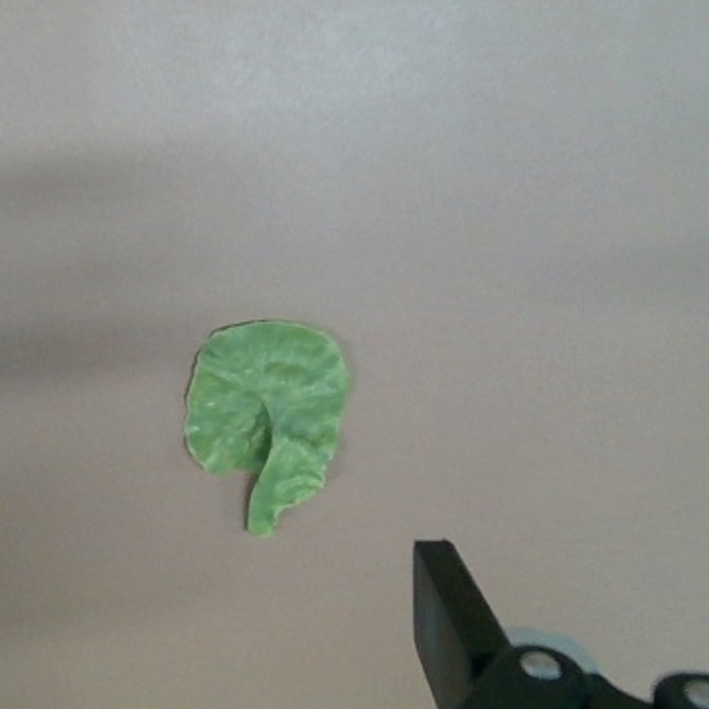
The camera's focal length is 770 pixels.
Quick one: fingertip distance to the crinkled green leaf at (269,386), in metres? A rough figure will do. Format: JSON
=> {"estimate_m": 0.33}
